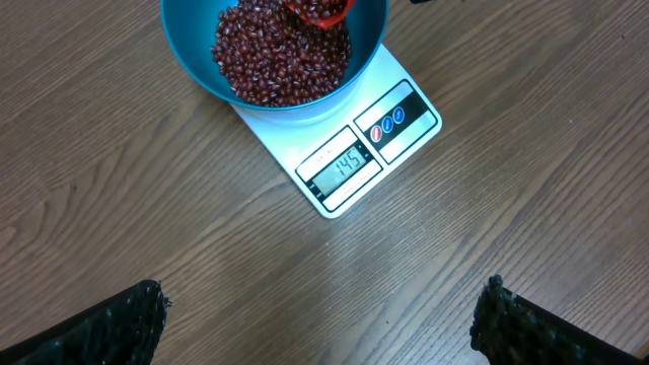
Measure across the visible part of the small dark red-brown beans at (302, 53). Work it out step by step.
Real span ≈ 12.3 cm
Edge pixels: (212, 53), (351, 53)
Apparent span = 351 - 212 = 139 px
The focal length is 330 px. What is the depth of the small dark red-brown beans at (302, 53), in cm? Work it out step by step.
Depth = focal length · real span / apparent span = 330 · 12.3 / 139 = 29.2 cm
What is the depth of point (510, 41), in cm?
35.0
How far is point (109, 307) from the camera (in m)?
0.074
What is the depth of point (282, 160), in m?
0.309
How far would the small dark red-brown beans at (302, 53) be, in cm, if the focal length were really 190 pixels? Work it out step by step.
Depth = focal length · real span / apparent span = 190 · 12.3 / 139 = 16.8 cm
